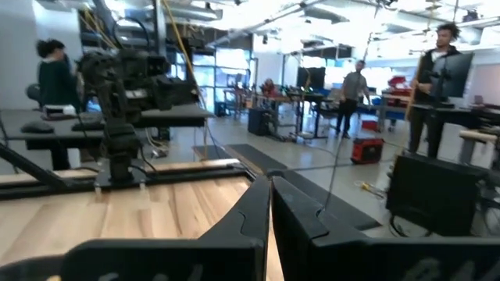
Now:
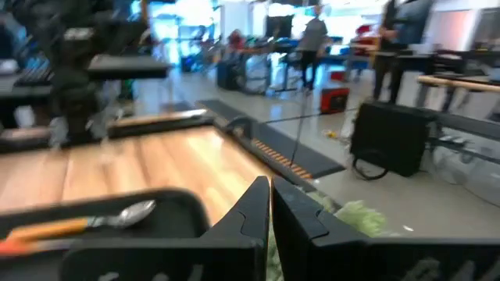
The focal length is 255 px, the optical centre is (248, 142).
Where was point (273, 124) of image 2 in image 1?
[303, 172]
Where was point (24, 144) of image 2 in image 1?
[72, 186]
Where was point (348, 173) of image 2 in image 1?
[385, 231]
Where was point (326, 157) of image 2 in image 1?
[360, 211]
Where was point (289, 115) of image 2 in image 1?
[320, 163]
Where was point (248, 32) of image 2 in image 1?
[281, 81]
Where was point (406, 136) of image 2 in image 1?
[451, 194]
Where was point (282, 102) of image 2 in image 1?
[312, 150]
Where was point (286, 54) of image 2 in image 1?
[316, 103]
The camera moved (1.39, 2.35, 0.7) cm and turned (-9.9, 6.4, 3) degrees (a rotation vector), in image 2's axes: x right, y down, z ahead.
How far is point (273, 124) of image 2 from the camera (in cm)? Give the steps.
Match in image 1: (303, 172)
Lens distortion: small
With the camera's turn undone = (303, 172) rotated by (9.9, -6.4, -3) degrees = (274, 126)
Parallax in y = 126 - 124 = 2 px, too small to triangulate
Estimated depth: about 346.8 cm
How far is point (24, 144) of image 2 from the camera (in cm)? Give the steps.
Match in image 1: (72, 186)
Lens distortion: small
With the camera's turn undone = (72, 186) rotated by (9.9, -6.4, -3) degrees = (32, 154)
Parallax in y = 154 - 144 = 10 px
Pixels from centre = 154 - 142 = 12 px
Depth = (focal length * move down - pixels from centre * move ahead) / parallax = (255 * 2.35 - 12 * 0.7) / 10 = (599.25 - 8.4) / 10 = 590.85 / 10 = 59.1 cm
